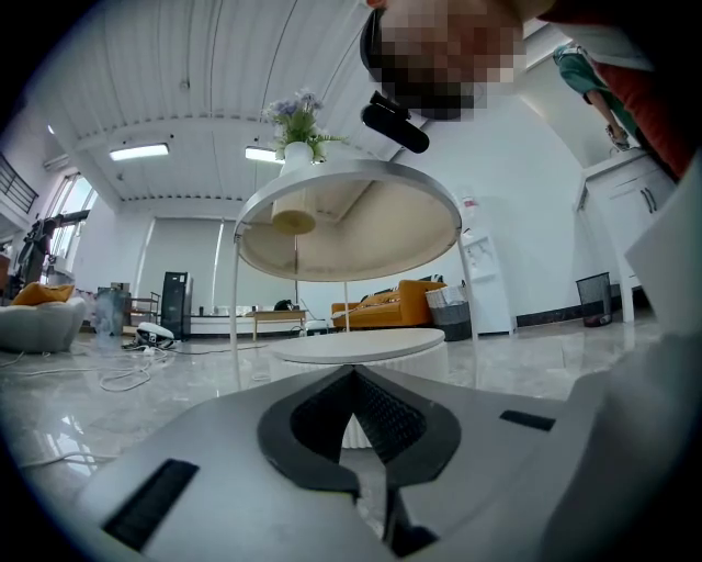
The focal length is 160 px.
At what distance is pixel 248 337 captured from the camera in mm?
2607

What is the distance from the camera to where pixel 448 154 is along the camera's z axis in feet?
5.02

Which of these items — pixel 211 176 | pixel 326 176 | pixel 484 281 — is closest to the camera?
pixel 326 176

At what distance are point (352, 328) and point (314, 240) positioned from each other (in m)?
1.93

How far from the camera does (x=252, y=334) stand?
2.65 meters

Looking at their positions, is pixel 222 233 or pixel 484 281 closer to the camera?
pixel 484 281

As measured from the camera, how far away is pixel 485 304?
3.436ft

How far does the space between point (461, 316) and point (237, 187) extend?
3953 mm

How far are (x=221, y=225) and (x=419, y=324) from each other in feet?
13.09

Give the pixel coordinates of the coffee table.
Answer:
(357, 347)

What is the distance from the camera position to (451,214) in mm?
267

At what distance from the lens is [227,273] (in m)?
2.80

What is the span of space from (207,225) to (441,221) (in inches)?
163.78

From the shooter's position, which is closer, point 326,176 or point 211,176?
point 326,176

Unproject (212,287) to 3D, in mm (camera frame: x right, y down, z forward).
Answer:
(-2672, 93, 2618)

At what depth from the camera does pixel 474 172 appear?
1.30 metres

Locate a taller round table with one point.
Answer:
(352, 218)

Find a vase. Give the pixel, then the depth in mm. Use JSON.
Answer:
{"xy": [295, 165], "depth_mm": 307}

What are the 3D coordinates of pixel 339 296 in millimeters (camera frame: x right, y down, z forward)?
(-279, 325, 3617)

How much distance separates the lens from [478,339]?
0.96 m
